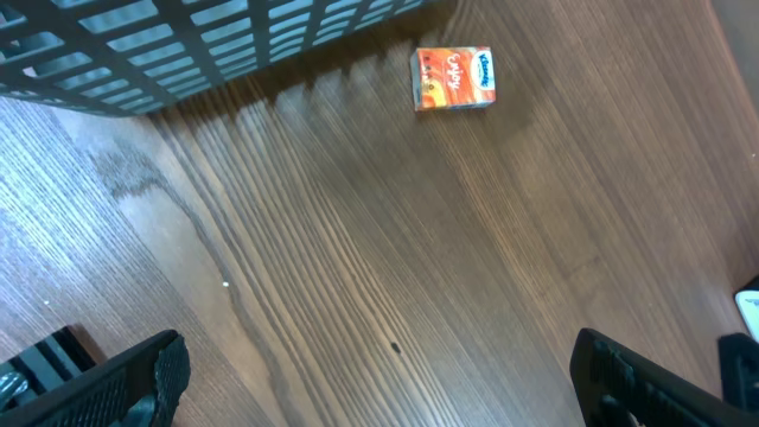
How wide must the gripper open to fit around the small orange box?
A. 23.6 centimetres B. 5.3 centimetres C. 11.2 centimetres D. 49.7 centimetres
B.
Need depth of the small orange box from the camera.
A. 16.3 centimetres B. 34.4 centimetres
B.
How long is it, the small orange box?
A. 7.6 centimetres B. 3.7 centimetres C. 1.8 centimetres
A.
